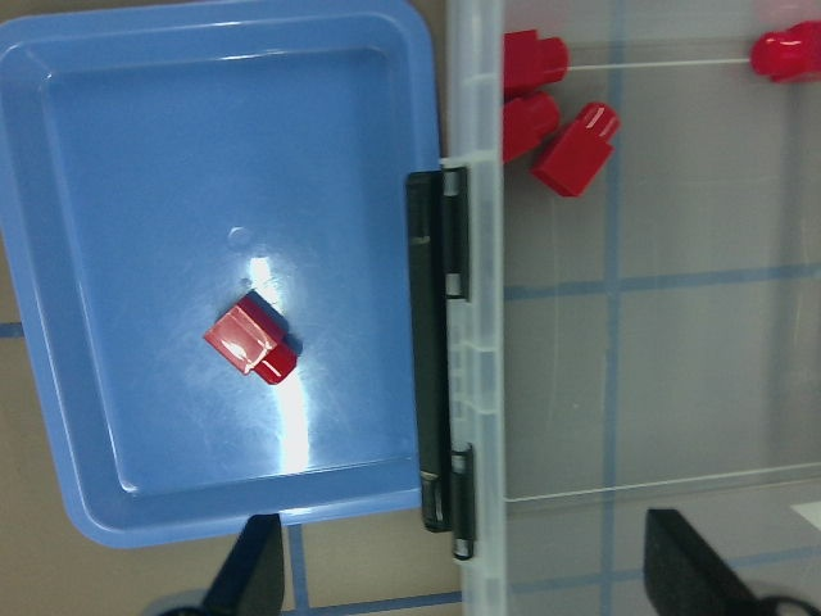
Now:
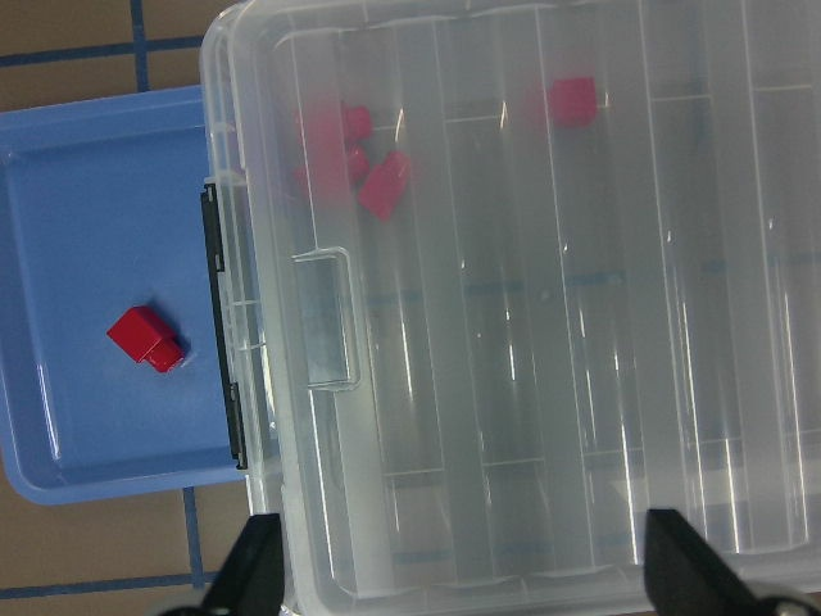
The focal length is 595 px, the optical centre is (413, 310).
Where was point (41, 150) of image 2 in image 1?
[94, 73]
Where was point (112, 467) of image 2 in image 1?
[201, 497]
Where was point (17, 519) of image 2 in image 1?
[74, 558]
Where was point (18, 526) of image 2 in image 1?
[76, 567]
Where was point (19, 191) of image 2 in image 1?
[62, 131]
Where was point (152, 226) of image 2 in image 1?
[253, 188]
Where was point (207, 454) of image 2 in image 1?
[322, 479]
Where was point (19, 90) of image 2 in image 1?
out of view
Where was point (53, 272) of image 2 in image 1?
[114, 247]
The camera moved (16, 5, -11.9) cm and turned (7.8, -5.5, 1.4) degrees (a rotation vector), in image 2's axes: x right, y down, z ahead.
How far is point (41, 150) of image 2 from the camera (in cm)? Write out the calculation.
Match in image 1: (94, 73)
Lens distortion: small
Corrected for the turn = (94, 73) rotated by (-7.8, 5.5, -1.4) degrees = (171, 177)
Disparity in x = 171 - 41 = 130 px
Pixels from centre = 171 - 413 = -242 px
Depth = (focal length * move right - pixels from centre * move ahead) / disparity = (595 * 16 - (-242) * (-11.9)) / 130 = (9520 - 2879.8) / 130 = 6640.2 / 130 = 51.1 cm
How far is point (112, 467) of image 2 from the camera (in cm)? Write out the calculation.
Match in image 1: (201, 497)
Lens distortion: small
Corrected for the turn = (201, 497) rotated by (-7.8, 5.5, -1.4) degrees = (260, 588)
Disparity in x = 260 - 112 = 148 px
Pixels from centre = 260 - 413 = -153 px
Depth = (focal length * move right - pixels from centre * move ahead) / disparity = (595 * 16 - (-153) * (-11.9)) / 148 = (9520 - 1820.7) / 148 = 7699.3 / 148 = 52.0 cm
